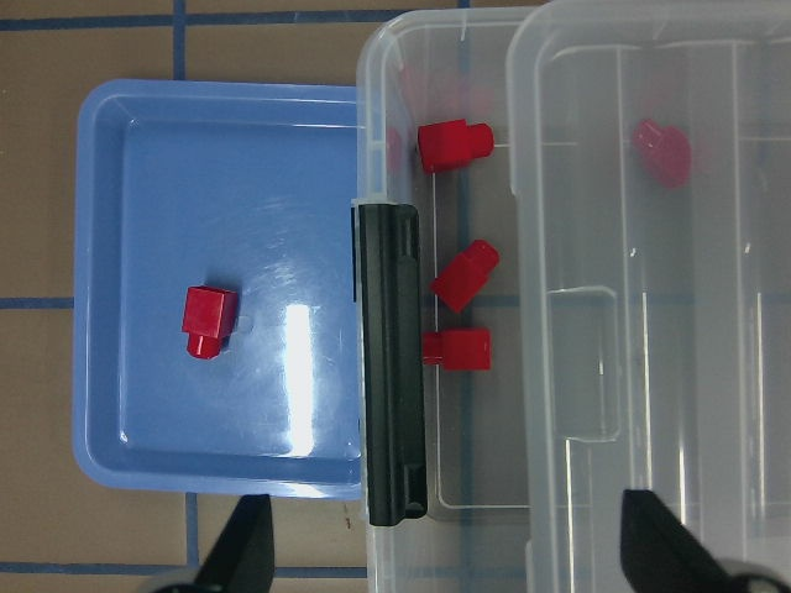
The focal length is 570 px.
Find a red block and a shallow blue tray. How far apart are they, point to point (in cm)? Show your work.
Red block: pixel (210, 308), depth ≈ 46.0 cm
Shallow blue tray: pixel (215, 184), depth ≈ 48.6 cm
Difference across the image ≈ 10.5 cm
Depth difference = 48.6 − 46.0 = 2.6 cm
Straight-line distance = √(difference across the image² + depth difference²) = √(10.5² + 2.6²) = 10.8 cm
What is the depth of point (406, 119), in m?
0.397
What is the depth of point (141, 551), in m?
0.504
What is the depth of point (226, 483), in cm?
47.6
